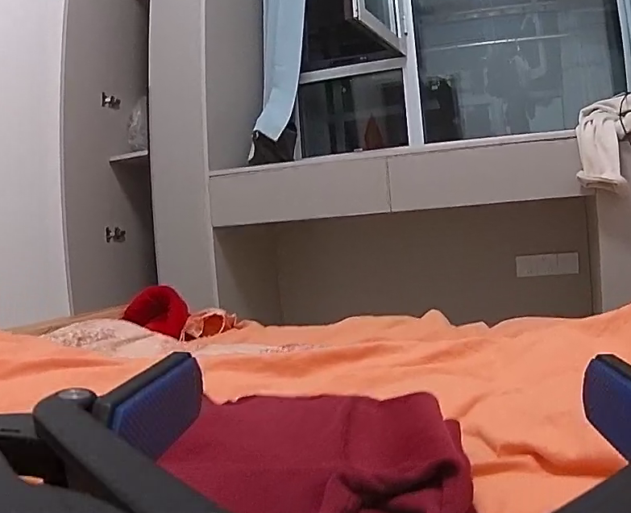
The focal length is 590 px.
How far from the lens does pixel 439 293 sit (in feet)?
8.072

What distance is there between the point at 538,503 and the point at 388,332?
1001mm

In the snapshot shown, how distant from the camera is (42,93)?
2.130 metres

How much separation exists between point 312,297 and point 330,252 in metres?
0.220

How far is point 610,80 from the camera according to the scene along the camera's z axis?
96.28 inches

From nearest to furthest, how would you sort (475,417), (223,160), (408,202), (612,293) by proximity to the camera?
(475,417) < (612,293) < (408,202) < (223,160)

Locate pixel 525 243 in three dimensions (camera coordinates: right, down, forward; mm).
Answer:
(847, -48, 2318)

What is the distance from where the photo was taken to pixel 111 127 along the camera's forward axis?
2.487m

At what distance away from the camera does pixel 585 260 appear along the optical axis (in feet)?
7.276

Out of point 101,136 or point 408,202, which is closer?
point 408,202

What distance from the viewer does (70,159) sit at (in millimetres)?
2277

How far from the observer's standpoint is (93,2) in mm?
2351

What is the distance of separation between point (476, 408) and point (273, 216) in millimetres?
1691

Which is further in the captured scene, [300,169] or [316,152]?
[316,152]

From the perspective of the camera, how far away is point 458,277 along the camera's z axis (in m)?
2.429

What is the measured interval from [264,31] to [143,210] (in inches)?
38.60

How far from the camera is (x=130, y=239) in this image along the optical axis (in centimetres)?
257.9

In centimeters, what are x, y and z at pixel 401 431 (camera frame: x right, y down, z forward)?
(5.8, 12.2, 40.3)

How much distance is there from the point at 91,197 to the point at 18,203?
1.255 feet

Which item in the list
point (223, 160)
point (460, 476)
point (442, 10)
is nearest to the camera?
point (460, 476)

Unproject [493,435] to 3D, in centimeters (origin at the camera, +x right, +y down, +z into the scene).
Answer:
(13.9, 14.5, 45.0)

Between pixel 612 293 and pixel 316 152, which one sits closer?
pixel 612 293

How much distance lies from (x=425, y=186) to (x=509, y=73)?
106.2 cm
